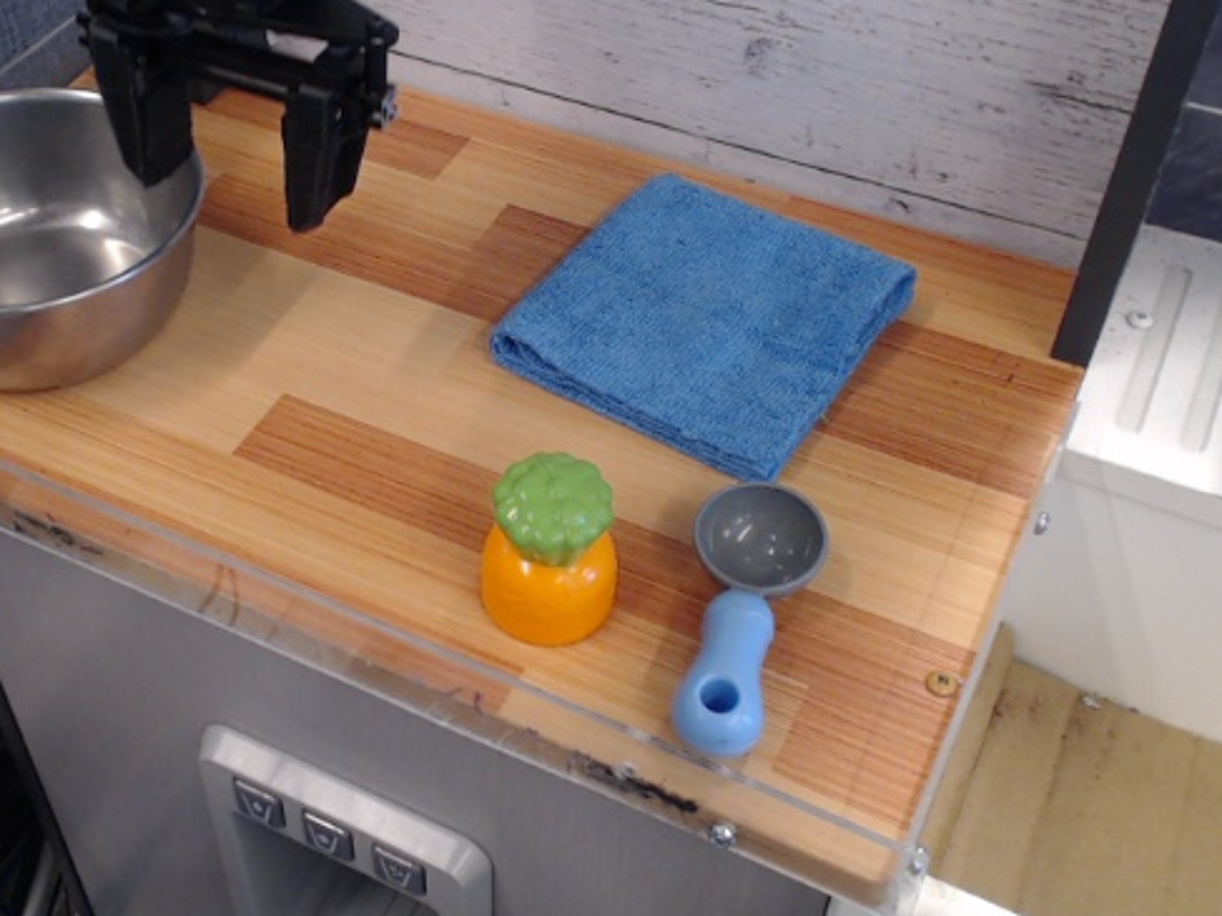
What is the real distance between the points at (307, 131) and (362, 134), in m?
0.027
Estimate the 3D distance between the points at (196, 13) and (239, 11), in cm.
1.3
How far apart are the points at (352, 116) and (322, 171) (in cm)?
1.8
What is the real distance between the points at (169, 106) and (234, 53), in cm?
4.0
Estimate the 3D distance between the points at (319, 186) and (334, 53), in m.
0.038
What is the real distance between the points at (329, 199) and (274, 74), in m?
0.044
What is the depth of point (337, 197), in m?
0.465
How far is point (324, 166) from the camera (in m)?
0.435
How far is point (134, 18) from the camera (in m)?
0.446
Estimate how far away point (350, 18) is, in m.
0.420
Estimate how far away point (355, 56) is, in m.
0.427
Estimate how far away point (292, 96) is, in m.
0.424
